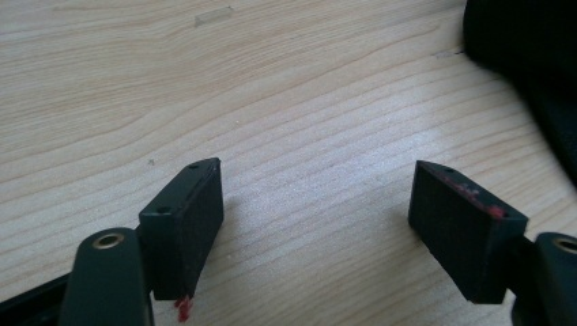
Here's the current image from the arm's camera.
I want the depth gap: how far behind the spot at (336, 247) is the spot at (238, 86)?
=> 0.035 m
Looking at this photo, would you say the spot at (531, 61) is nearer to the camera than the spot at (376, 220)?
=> nope
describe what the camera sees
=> Two black gripper fingers with red marks are open over a mostly bare light wood-grain surface, with part of a black item at the upper right.
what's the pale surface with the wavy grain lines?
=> It's a light wood-grain surface, likely a tabletop.
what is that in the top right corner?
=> It's a black, soft-looking item with a curved edge, only partly in view, so I can't say exactly what it is.
